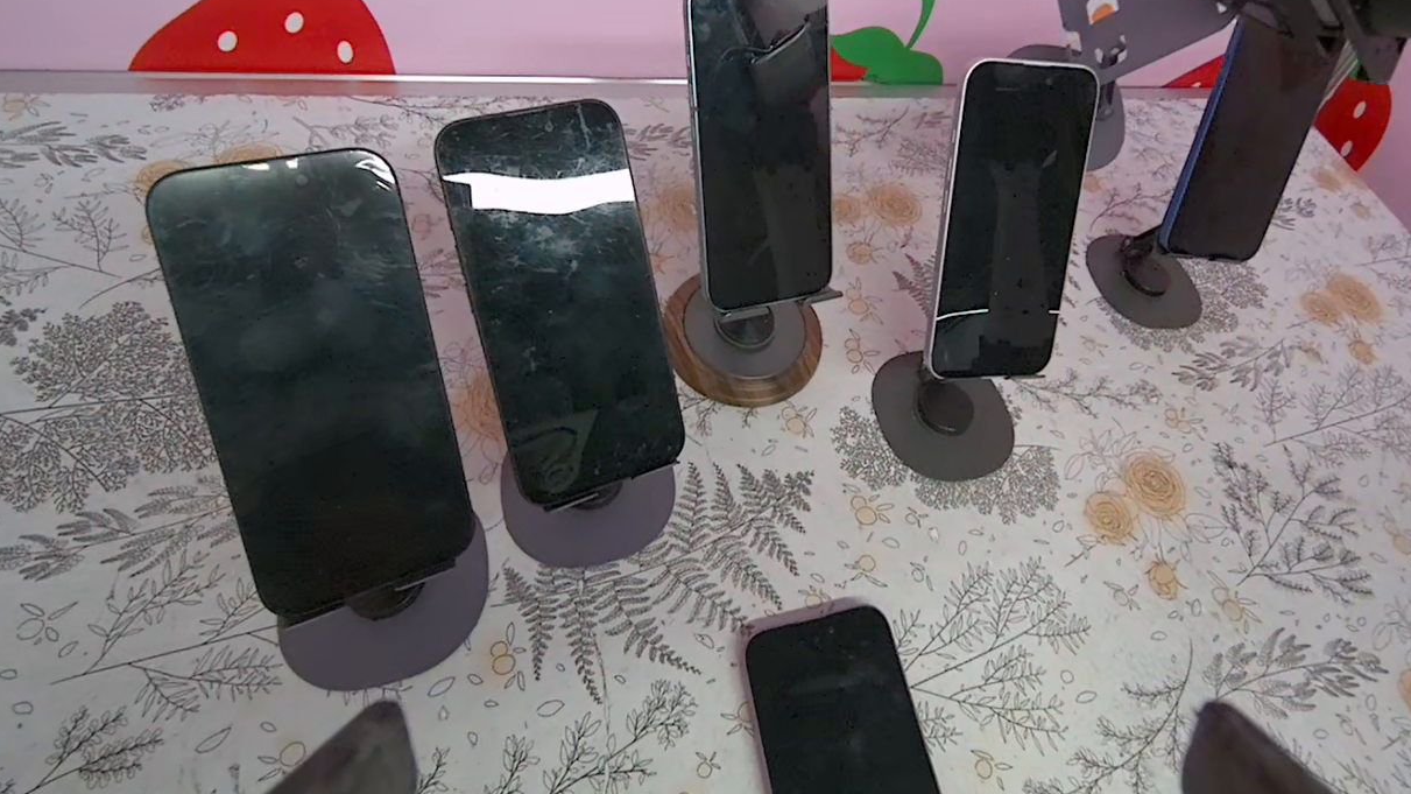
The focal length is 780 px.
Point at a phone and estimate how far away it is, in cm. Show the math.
Pixel: (280, 240)
Opposite edges: (260, 161), (384, 588)
Size in the image = sqrt((384 - 260)^2 + (588 - 161)^2) = 445 px
Real size ≈ 14.7 cm
Depth = focal length * real size / size in the image = 780 * 14.7 / 445 = 25.8 cm
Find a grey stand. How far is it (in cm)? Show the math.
Pixel: (947, 424)
Opposite edges: (872, 392), (1011, 451)
Size in the image = sqrt((1011 - 872)^2 + (451 - 392)^2) = 151 px
Real size ≈ 8.6 cm
Depth = focal length * real size / size in the image = 780 * 8.6 / 151 = 44.4 cm
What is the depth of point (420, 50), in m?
0.559
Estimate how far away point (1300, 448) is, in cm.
49.8
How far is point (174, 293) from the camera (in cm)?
24.9
